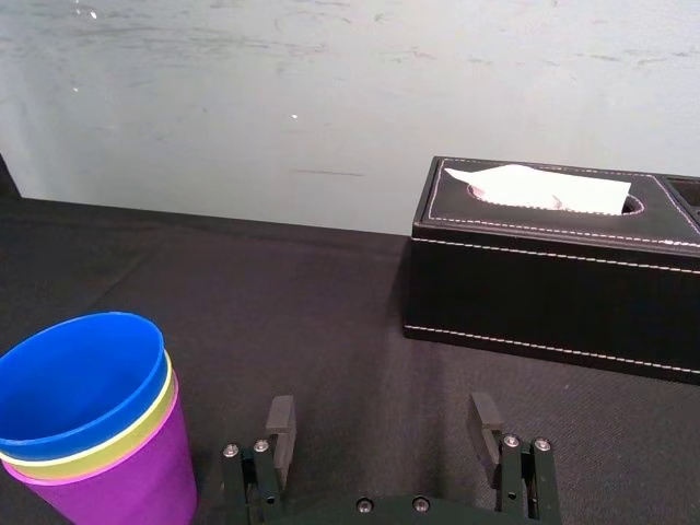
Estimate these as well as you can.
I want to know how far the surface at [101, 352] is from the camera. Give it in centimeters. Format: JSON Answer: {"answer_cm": 18.9}
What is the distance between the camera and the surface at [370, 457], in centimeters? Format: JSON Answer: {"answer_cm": 24.2}
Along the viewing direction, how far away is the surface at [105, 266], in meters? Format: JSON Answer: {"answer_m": 0.406}
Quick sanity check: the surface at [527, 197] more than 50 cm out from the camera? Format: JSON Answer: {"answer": false}
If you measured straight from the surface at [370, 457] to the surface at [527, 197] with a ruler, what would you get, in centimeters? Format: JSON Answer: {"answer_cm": 19.8}
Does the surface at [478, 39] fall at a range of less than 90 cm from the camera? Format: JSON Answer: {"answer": true}
